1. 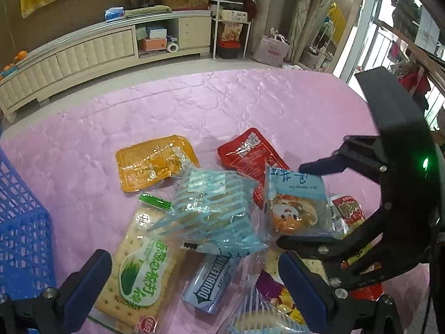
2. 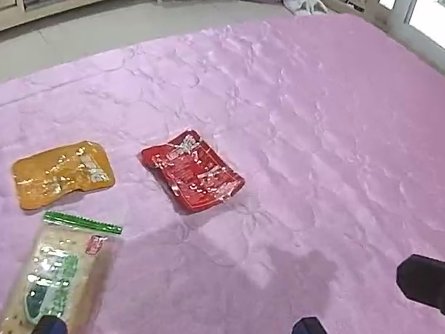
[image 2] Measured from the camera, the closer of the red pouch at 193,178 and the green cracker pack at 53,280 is the green cracker pack.
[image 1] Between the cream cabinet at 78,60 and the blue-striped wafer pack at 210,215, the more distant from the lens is the cream cabinet.
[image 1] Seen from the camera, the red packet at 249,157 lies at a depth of 21.8 cm.
